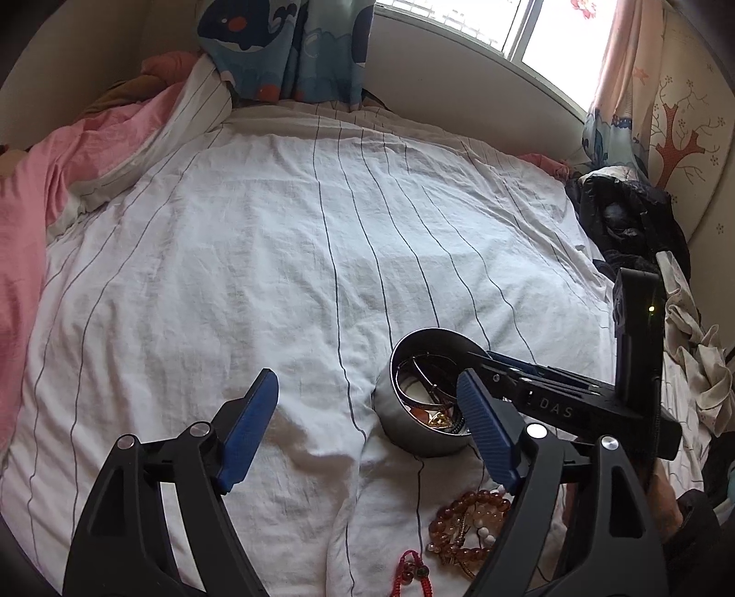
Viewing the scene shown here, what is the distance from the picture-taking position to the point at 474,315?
308 mm

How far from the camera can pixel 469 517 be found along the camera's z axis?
0.157m

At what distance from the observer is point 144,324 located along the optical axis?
17.7cm

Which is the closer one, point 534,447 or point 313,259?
point 534,447

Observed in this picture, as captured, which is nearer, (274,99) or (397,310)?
(397,310)

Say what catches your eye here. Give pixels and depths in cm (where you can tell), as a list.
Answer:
- pink blanket (41, 193)
- bright window (551, 41)
- round metal bowl (415, 429): 17.3 cm
- amber bead bracelet (464, 527)
- white quilt (285, 256): 28.6 cm
- blue whale-print curtain (285, 46)

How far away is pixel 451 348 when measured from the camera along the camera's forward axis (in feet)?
0.779

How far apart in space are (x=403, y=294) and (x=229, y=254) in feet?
0.626

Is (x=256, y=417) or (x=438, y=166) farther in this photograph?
(x=438, y=166)

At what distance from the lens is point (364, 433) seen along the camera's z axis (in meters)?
0.175

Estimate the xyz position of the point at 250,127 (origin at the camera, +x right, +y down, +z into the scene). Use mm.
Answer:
(-271, -407, 541)

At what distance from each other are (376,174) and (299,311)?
38.0 cm

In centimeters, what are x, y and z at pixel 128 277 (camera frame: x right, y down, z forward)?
(-22.7, -2.1, 20.1)

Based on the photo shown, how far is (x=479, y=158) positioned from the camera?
721 millimetres

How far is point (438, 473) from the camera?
0.178m

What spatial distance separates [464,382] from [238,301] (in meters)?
0.187

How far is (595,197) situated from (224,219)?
0.923 metres

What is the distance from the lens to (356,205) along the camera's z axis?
424mm
